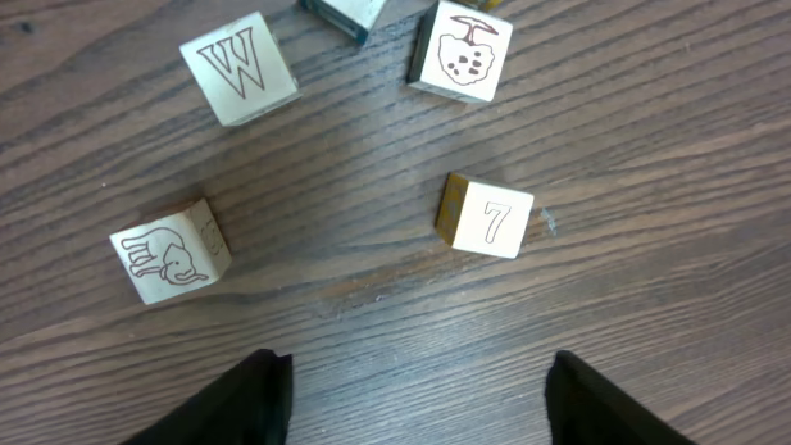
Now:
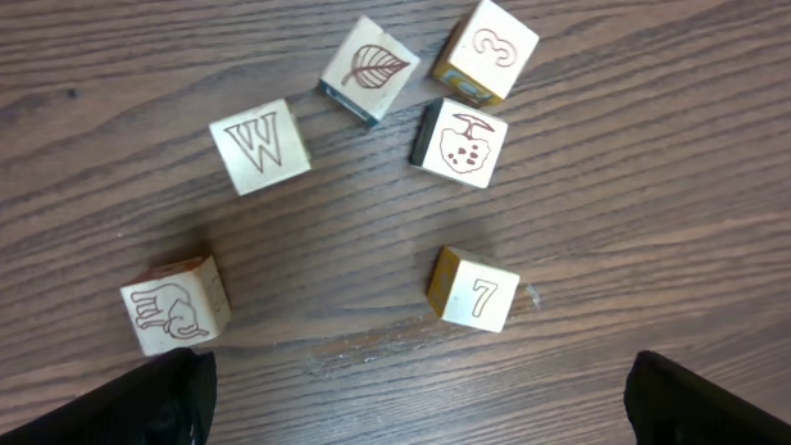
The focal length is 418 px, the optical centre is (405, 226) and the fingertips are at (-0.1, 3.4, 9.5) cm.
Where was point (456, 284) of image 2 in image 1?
[465, 208]
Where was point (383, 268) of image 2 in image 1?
[388, 201]
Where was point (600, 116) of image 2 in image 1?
[615, 15]
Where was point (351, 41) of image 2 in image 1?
out of view
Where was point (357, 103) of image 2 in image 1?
[341, 11]
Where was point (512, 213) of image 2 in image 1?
[522, 132]
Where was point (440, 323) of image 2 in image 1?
[451, 255]
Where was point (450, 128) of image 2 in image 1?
[449, 34]
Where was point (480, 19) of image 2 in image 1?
out of view
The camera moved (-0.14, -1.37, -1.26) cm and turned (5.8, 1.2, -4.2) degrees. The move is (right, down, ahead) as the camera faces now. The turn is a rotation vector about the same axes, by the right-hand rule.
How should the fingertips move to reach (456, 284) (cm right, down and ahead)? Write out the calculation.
Same point in image 1: (465, 208)
Lens distortion: small
With the camera's turn undone = (465, 208) rotated by (-5.8, -1.2, 4.2) degrees = (456, 254)
Shift in y = 254 - 284 = -30 px
Pixels from centre = 254 - 226 = 28 px
Depth = (focal length × move down - pixels from centre × move ahead) / shift = (418 × (-1.37) - 28 × (-1.26)) / (-30) = (-572.66 - (-35.28)) / (-30) = -537.38 / (-30) = 17.9 cm
Right of the camera = (x - centre x) × depth / focal length = (456 - 405) × 17.9 / 418 = 2.2 cm
Down from the camera = (y - centre y) × depth / focal length = (284 - 226) × 17.9 / 418 = 2.5 cm
Offset = (right, down, depth) - fingertips = (2.2, 2.5, 17.9) - (-0.1, 3.4, 9.5) = (2.3, -0.9, 8.4) cm
Is that point where the fingertips would close? no
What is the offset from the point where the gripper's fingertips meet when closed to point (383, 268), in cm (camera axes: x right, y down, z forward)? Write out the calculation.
Same point in image 1: (388, 201)
Lens distortion: small
With the camera's turn undone = (388, 201) rotated by (-5.8, -1.2, 4.2) degrees = (380, 242)
Shift in y = 242 - 268 = -26 px
Pixels from centre = 242 - 226 = 16 px
Depth = (focal length × move down - pixels from centre × move ahead) / shift = (418 × (-1.37) - 16 × (-1.26)) / (-26) = (-572.66 - (-20.16)) / (-26) = -552.5 / (-26) = 21.2 cm
Right of the camera = (x - centre x) × depth / focal length = (383 - 405) × 21.2 / 418 = -1.1 cm
Down from the camera = (y - centre y) × depth / focal length = (268 - 226) × 21.2 / 418 = 2.1 cm
Offset = (right, down, depth) - fingertips = (-1.1, 2.1, 21.2) - (-0.1, 3.4, 9.5) = (-1.0, -1.3, 11.7) cm
Is that point where the fingertips would close? no
